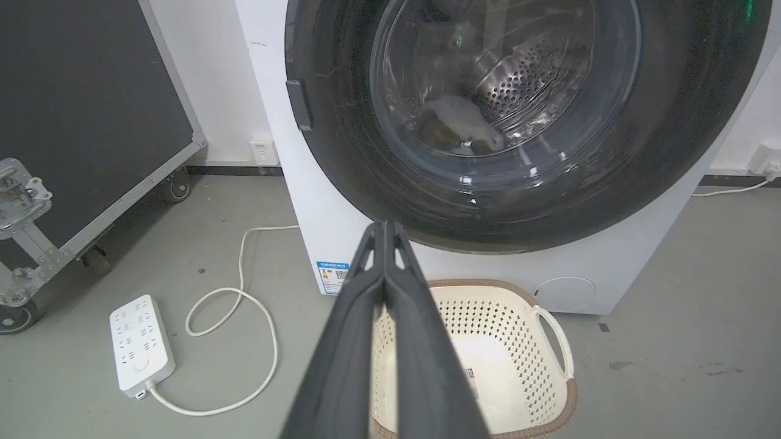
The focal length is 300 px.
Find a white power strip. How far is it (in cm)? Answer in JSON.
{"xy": [142, 348], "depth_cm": 60.2}
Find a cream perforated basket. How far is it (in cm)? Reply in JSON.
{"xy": [525, 389], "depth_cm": 49.9}
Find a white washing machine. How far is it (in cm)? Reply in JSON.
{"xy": [511, 124], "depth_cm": 41.2}
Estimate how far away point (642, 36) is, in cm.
28.6
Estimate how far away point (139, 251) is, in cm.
89.0
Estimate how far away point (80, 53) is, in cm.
66.4
